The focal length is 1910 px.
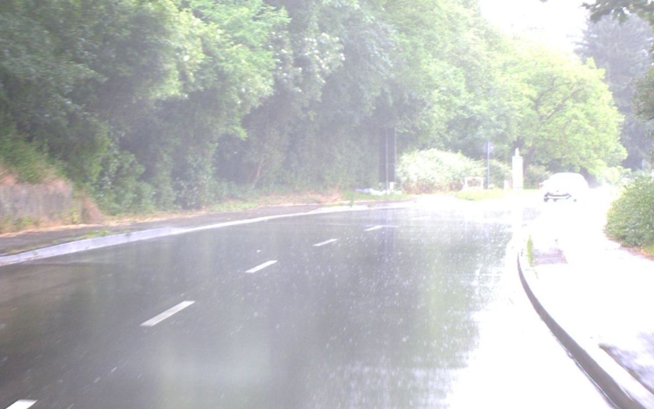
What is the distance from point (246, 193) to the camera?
201 feet

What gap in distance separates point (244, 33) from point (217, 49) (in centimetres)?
935

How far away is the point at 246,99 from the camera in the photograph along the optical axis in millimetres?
54003

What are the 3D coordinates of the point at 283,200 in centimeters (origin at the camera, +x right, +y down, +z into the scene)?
(-143, -12, 6231)

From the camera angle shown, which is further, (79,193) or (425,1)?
(425,1)

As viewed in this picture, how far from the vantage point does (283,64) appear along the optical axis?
196 feet

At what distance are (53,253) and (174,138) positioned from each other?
23.4m

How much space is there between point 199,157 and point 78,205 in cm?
1522

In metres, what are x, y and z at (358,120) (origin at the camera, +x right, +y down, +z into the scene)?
(1.19, -3.11, 71.26)

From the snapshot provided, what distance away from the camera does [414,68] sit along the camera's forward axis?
72.5 meters

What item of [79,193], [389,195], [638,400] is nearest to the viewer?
[638,400]

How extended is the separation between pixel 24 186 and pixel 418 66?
37441 millimetres

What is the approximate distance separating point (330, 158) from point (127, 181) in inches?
944

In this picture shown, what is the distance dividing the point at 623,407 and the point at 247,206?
45.2 meters

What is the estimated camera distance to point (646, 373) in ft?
43.6

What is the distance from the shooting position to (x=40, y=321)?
3710 centimetres

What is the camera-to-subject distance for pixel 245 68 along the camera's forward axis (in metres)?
51.3

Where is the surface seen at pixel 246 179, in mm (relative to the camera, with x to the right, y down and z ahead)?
(-2604, -806, 61455)

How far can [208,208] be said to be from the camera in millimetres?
54933

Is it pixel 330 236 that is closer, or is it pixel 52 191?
pixel 52 191

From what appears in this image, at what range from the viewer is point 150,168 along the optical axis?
50.9 m

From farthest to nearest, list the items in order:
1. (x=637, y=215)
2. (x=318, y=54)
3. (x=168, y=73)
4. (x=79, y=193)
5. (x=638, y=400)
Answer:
(x=318, y=54)
(x=168, y=73)
(x=79, y=193)
(x=637, y=215)
(x=638, y=400)

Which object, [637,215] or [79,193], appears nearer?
[637,215]
